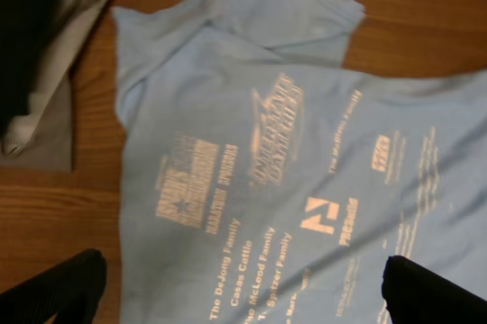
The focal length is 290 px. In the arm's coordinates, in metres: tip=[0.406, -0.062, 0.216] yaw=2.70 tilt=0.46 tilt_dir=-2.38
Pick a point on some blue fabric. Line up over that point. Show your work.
Blue fabric: at (312, 167)
Spot straight below the gripper: (208, 188)
Offset right in the image ~ 0.117 m
Offset up in the image ~ 0.022 m
Image right, in the arm's axes = (cos(yaw), sin(yaw)) = (cos(2.70), sin(2.70)) = (-0.904, 0.427)
Image up, in the arm's axes = (-sin(yaw), cos(yaw)) = (-0.427, -0.904)
Move = offset right * image right + offset up * image up = 0.117 * (-0.904, 0.427) + 0.022 * (-0.427, -0.904) = (-0.115, 0.030) m
New position = tip + move = (0.406, -0.062) + (-0.115, 0.030) = (0.291, -0.032) m
Distance to move = sqrt((-0.115)**2 + 0.030**2) = 0.119 m
Lined up before the move (within 0.02 m)? 0.119 >= 0.02, so no
